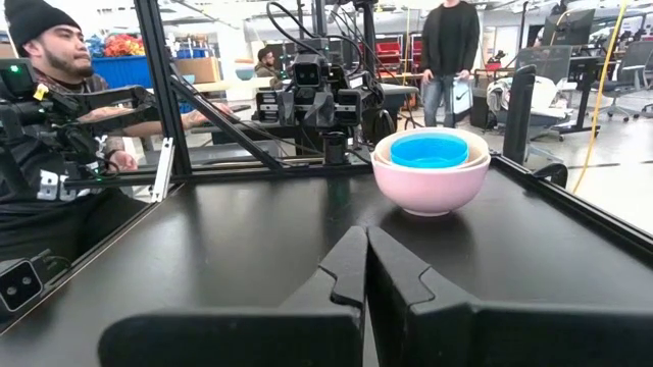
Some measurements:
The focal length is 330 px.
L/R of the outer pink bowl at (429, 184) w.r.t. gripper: right
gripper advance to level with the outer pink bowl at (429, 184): 13.1 in
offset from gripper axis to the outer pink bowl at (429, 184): right by 5.0 in, down by 4.1 in
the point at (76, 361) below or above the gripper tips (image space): below
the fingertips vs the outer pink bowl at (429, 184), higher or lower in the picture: lower
